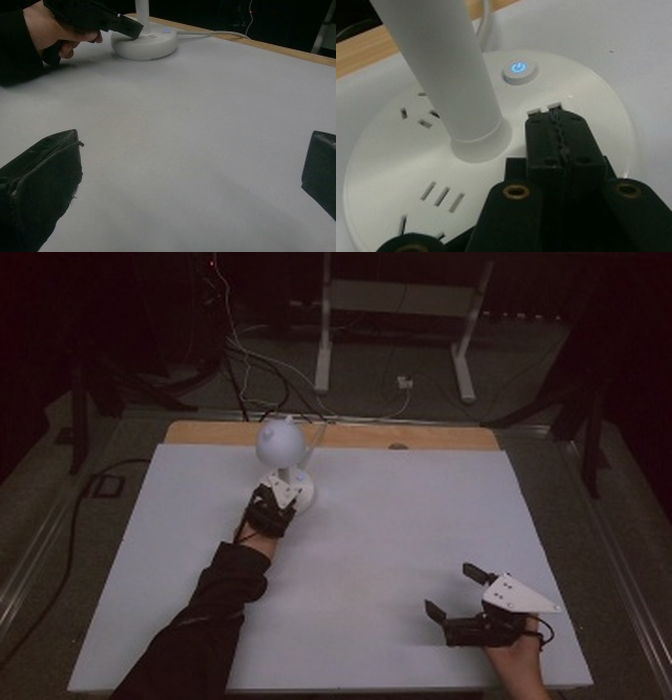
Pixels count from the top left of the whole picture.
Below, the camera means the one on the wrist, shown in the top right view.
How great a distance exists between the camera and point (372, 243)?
11.3cm

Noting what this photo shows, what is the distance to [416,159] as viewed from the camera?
13.2 centimetres

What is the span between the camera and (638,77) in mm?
175

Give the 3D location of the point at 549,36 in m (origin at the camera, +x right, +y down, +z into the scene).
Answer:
(0.031, -0.060, 0.218)

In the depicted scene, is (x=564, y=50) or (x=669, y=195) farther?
(x=564, y=50)

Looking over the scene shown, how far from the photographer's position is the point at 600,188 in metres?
0.07

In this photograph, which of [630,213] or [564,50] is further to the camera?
[564,50]

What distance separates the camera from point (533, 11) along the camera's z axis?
243mm

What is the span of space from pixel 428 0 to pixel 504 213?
2.12 inches

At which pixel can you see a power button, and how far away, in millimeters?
[519, 71], 150 millimeters

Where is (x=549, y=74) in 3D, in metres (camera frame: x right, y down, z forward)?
(0.021, -0.024, 0.148)

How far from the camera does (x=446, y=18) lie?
0.09 meters

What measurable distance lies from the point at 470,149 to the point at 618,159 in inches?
2.11

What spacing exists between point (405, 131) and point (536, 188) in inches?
3.50

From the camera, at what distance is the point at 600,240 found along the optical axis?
73 mm

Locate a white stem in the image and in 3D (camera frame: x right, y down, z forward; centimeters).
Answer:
(431, 32), at (-1.9, -2.4, 8.6)

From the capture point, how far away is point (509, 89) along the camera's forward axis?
0.15 m

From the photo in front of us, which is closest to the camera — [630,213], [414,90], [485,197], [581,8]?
[630,213]

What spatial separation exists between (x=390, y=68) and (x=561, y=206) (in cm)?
19.8
